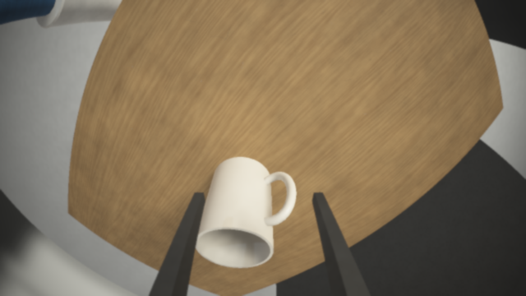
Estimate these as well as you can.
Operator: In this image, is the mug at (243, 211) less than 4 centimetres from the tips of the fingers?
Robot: No
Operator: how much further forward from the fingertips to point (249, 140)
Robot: Close to 12.8 centimetres.
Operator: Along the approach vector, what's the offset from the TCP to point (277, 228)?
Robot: Point (277, 228): 12.9 centimetres.
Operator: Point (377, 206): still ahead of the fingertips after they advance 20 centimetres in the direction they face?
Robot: No
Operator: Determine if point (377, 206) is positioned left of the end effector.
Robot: No
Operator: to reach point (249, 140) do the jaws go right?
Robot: No
